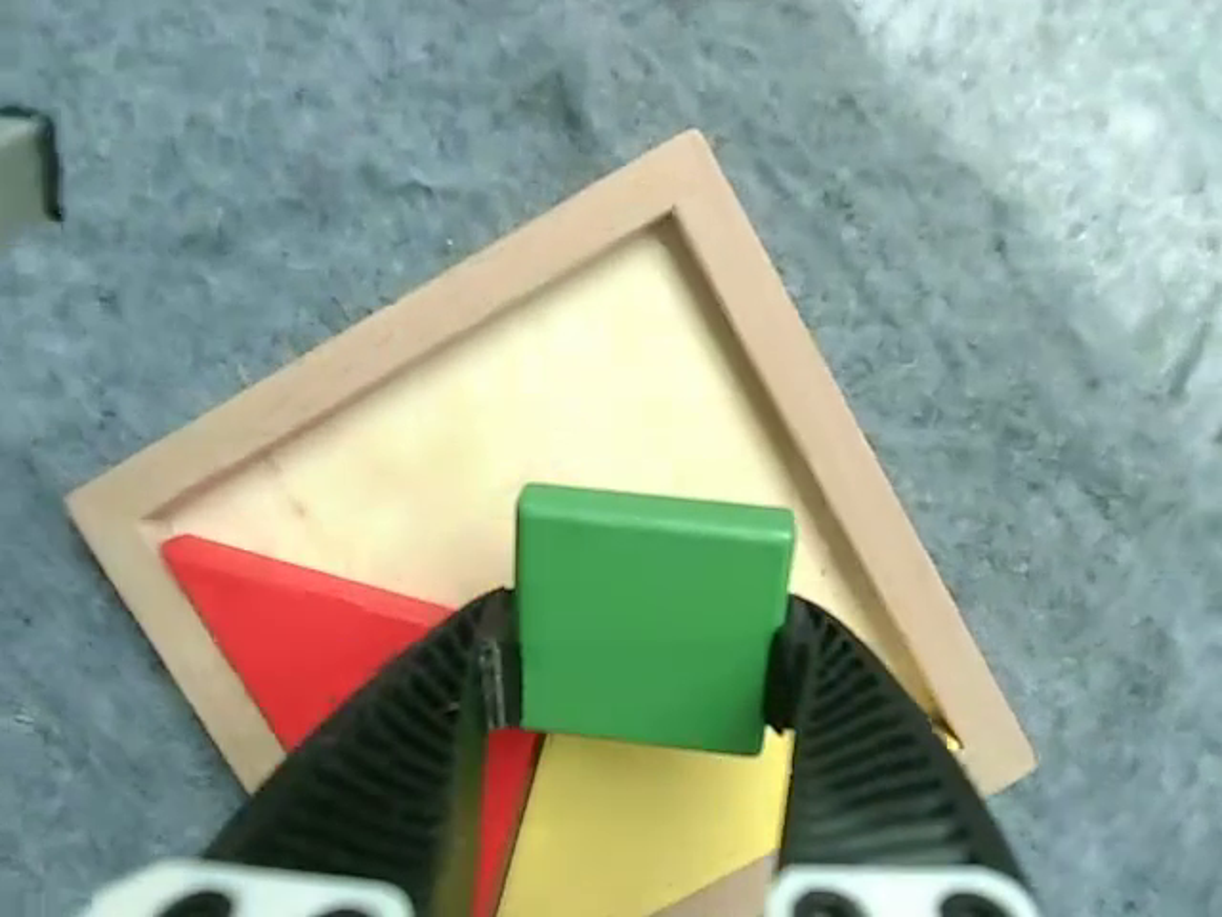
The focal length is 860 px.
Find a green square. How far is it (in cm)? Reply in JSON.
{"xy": [652, 612], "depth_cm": 11.3}
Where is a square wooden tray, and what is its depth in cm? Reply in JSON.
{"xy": [820, 440], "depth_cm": 14.1}
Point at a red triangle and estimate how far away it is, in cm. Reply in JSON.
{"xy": [285, 623], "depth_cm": 14.4}
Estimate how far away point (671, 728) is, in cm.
11.7
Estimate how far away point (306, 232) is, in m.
0.146
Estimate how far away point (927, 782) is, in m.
0.087
